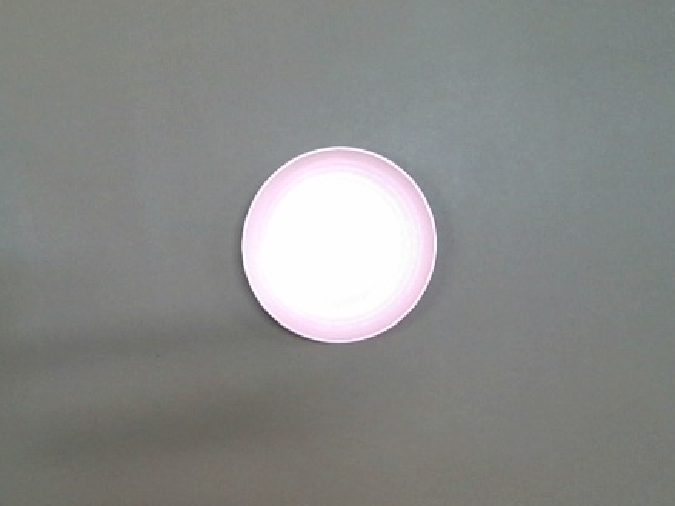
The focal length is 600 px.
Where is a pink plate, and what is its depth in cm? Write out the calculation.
Location: (339, 237)
Edges: (339, 148), (339, 342)
Apparent size = 342 - 148 = 194 px
True size ≈ 19.7 cm
Depth = focal length × true size / apparent size = 600 × 19.7 / 194 = 60.9 cm
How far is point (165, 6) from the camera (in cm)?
58.9
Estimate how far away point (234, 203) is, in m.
0.62
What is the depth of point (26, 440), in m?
0.67
